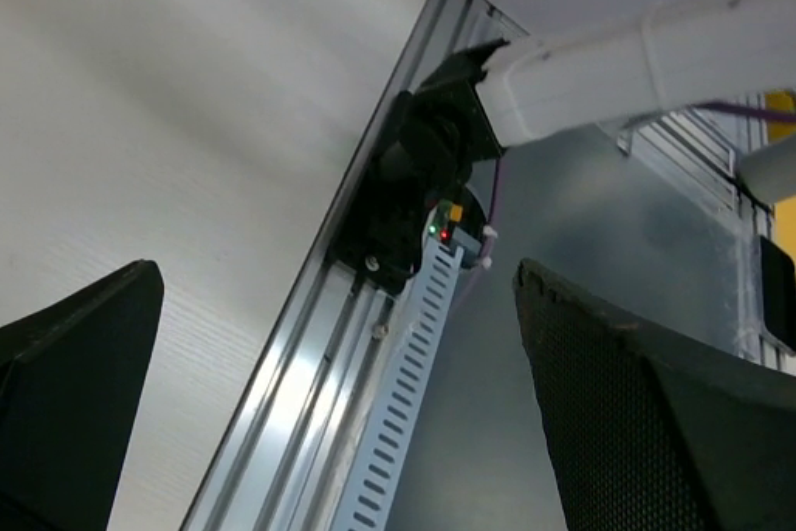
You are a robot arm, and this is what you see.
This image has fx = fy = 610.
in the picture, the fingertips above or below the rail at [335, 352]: above
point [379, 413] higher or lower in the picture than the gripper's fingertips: lower
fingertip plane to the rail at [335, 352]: 11.9 cm
